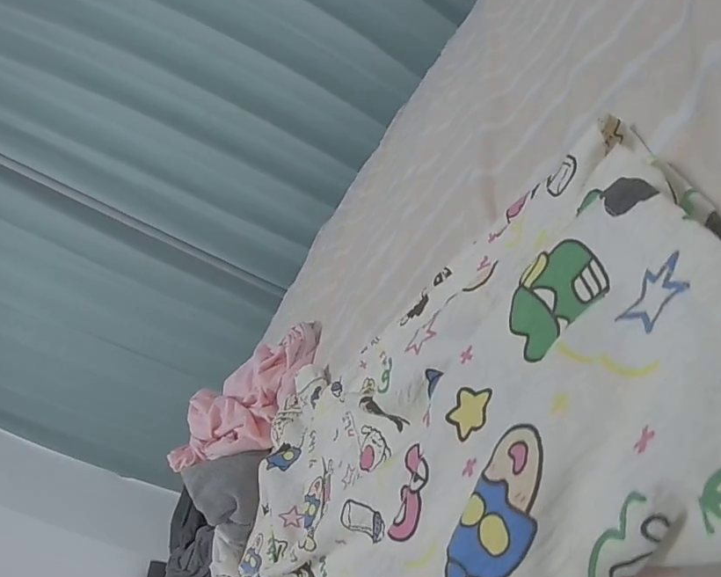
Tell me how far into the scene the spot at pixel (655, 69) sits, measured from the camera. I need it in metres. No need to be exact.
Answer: about 0.2 meters
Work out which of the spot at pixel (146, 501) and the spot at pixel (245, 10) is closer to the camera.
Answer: the spot at pixel (245, 10)
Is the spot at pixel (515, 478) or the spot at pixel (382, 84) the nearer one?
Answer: the spot at pixel (515, 478)
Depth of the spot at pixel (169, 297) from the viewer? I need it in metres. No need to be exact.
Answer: about 2.0 meters
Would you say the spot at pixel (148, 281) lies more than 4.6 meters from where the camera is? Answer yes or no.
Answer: no
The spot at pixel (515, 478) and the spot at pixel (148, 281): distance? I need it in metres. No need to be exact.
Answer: about 2.1 meters
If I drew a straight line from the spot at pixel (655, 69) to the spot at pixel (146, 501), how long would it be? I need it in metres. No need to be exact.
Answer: about 3.0 meters
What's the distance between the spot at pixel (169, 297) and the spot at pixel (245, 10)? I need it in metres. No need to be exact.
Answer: about 1.1 meters
